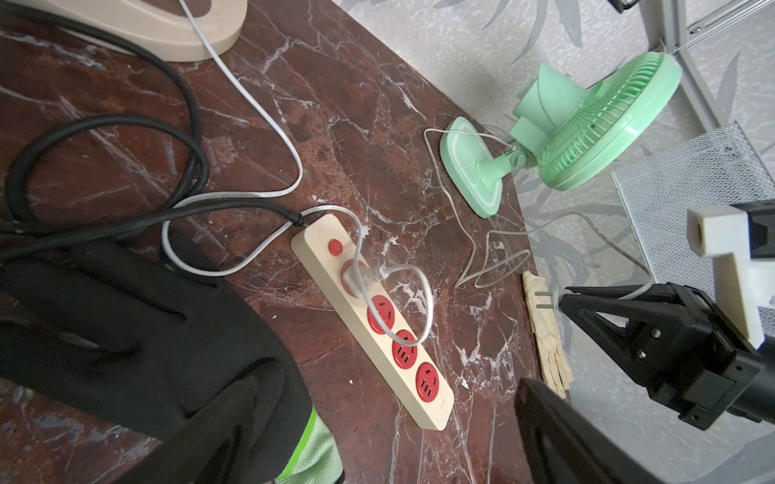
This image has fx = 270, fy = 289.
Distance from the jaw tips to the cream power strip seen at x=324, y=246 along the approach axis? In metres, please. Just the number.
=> 0.167
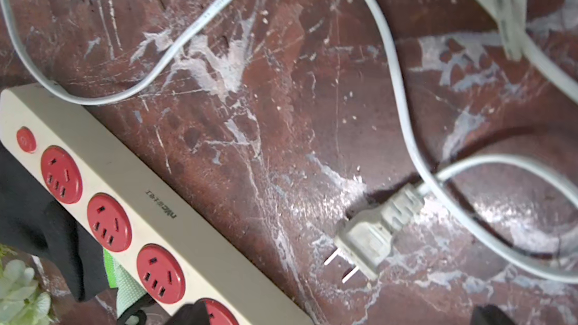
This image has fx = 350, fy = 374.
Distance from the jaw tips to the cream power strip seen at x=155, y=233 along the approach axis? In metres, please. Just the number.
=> 0.091
